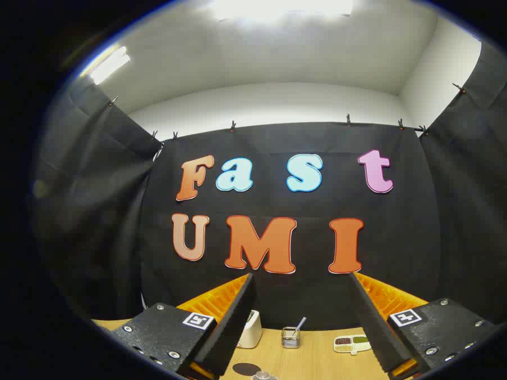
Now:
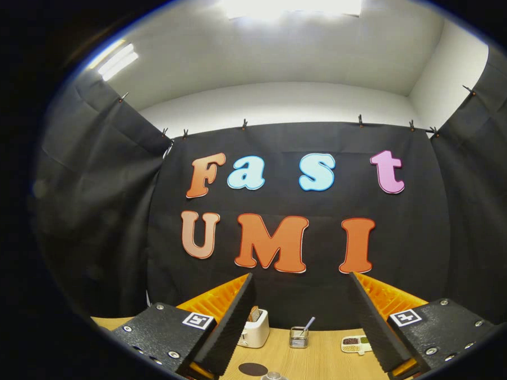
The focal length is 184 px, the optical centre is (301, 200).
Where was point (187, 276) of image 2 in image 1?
[180, 278]
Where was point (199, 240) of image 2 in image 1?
[190, 243]
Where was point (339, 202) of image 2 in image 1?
[326, 203]
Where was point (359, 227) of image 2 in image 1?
[347, 227]
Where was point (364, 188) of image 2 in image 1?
[352, 188]
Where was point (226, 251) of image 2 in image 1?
[216, 253]
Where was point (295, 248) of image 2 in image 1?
[283, 249]
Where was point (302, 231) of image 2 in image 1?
[290, 232]
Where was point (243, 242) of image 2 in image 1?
[232, 244]
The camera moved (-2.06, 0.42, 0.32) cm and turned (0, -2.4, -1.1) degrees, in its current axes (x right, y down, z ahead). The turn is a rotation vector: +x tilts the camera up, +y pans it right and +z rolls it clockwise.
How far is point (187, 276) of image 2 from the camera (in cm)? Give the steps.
Match in image 1: (180, 278)
Lens distortion: too large to triangulate
Depth by eye ≈ 75.7 cm
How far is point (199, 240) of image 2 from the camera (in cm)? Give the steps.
Match in image 1: (190, 243)
Lens distortion: too large to triangulate
Depth by eye ≈ 80.3 cm
